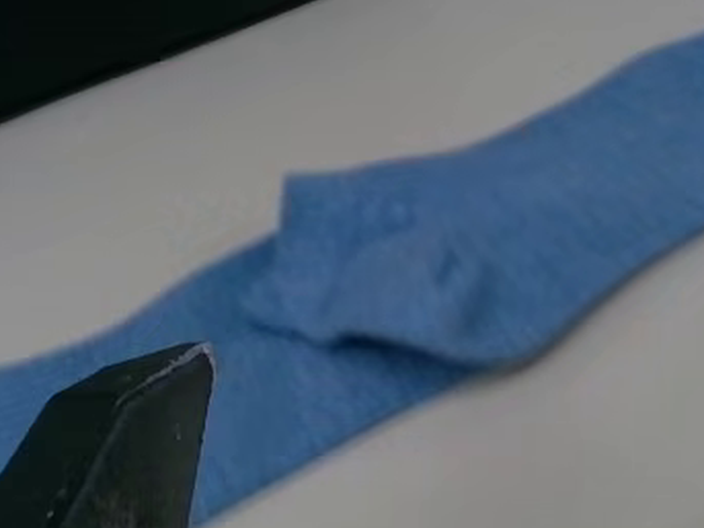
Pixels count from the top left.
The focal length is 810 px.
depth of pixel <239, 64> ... 373 mm.
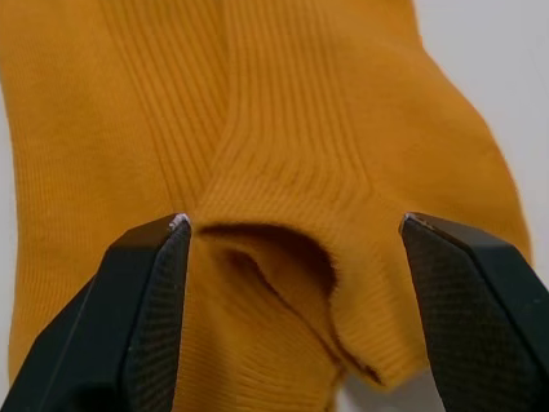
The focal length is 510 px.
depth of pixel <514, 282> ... 71 mm.
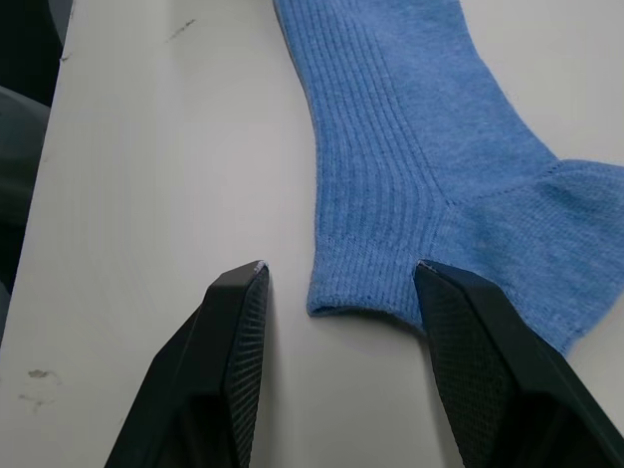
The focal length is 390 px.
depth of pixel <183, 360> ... 62 mm.
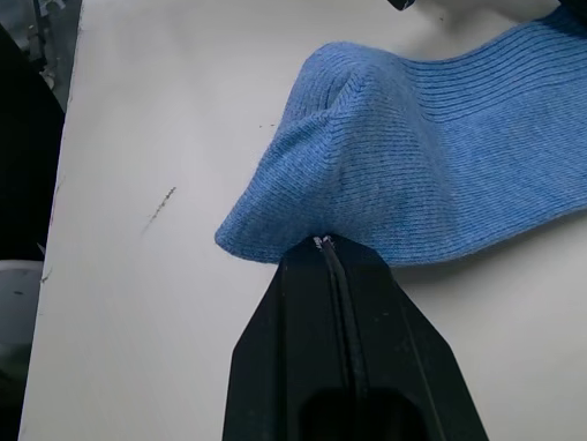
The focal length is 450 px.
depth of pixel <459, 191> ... 122 mm.
